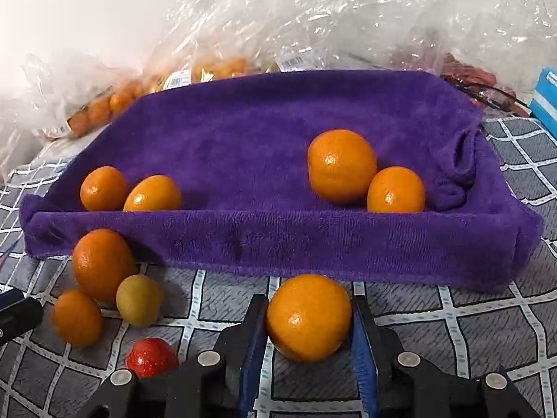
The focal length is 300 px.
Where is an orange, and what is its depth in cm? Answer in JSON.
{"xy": [308, 317], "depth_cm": 9.6}
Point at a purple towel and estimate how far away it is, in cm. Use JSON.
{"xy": [255, 152], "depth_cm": 22.5}
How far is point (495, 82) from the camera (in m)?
0.27
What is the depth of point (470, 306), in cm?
12.2
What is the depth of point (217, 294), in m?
0.14
